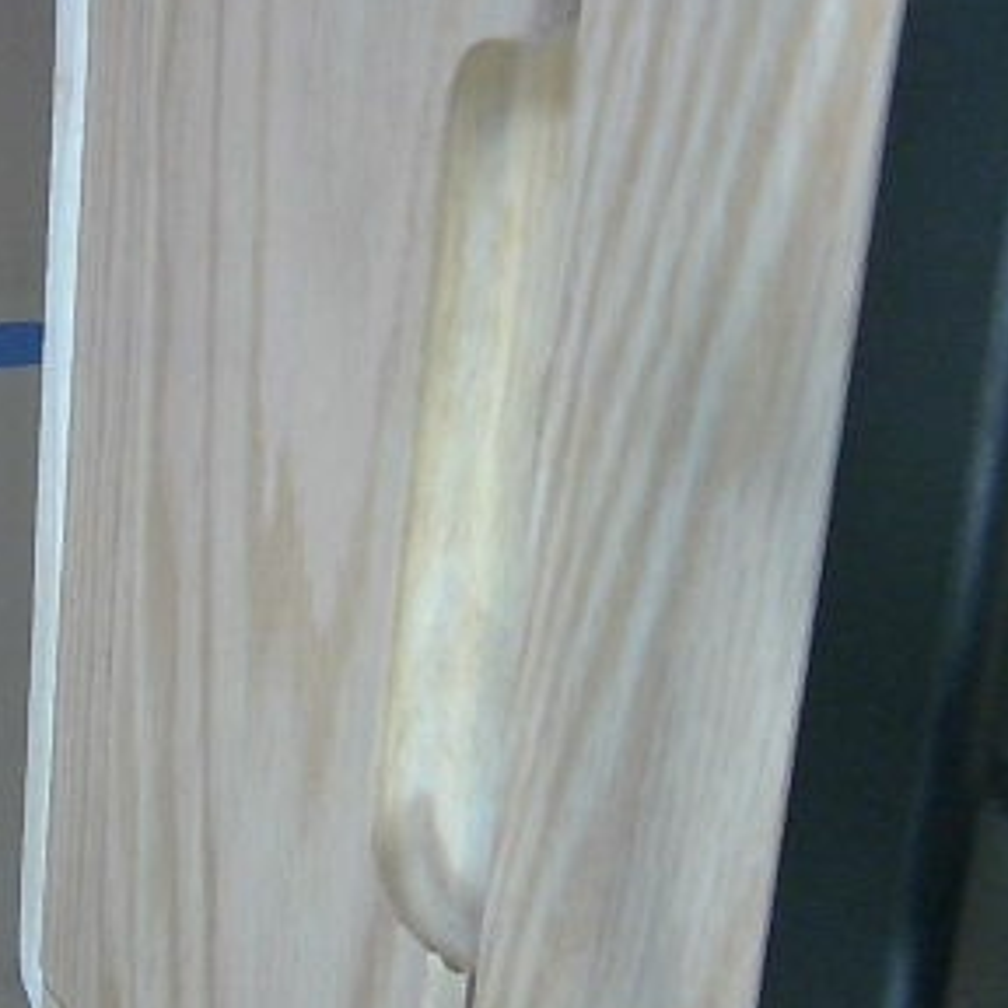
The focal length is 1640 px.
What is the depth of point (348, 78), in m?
0.239
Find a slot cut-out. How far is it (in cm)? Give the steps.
Position in the image: (463, 512)
Opposite edges: (423, 943), (516, 41)
Size in the image = √((516 - 423)² + (943 - 41)²) = 907 px
True size ≈ 12.6 cm
Distance from the camera = focal length · true size / size in the image = 1640 · 12.6 / 907 = 22.8 cm
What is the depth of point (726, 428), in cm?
18.0
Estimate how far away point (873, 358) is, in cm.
12.7
